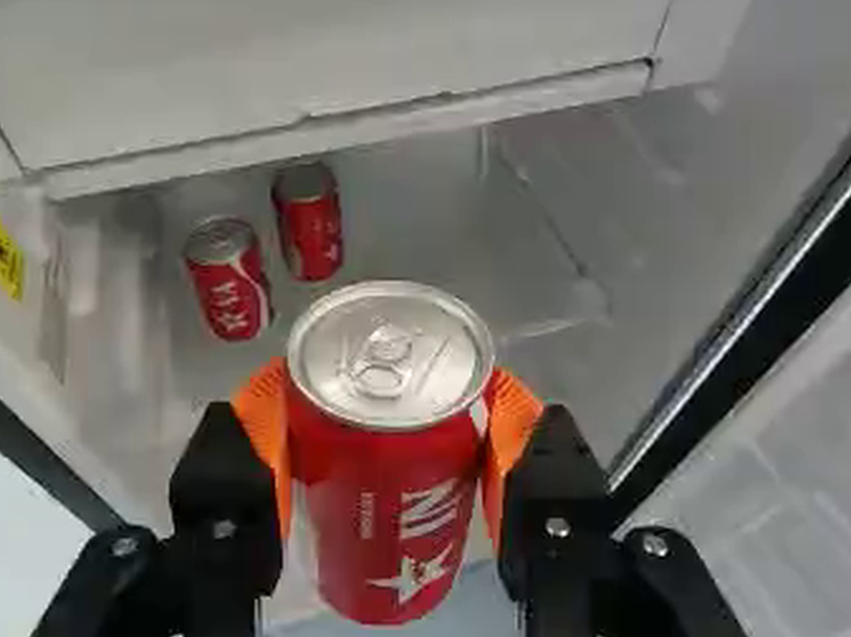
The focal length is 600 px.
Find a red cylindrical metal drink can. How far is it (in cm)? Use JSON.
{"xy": [390, 362], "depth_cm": 17.4}
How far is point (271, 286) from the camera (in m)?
0.566
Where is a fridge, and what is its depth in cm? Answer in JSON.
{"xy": [751, 72], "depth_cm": 34.3}
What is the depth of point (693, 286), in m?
0.441
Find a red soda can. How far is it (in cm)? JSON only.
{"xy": [223, 254], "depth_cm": 45.8}
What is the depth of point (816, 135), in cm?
31.5
